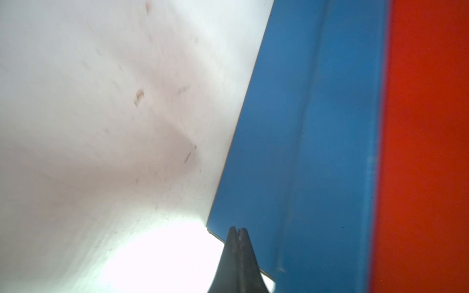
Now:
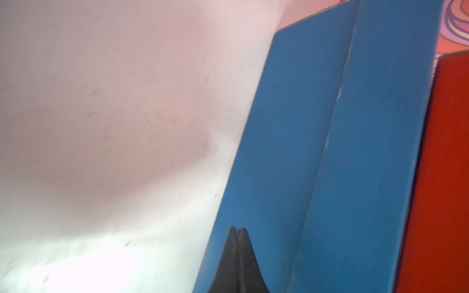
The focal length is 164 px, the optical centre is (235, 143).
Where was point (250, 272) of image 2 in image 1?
on the gripper
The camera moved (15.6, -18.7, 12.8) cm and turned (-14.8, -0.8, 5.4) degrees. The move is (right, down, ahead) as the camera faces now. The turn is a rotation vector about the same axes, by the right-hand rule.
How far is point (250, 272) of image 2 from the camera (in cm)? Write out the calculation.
Same point in image 1: it moves with the camera, so can't triangulate
Depth ≈ 6.3 cm
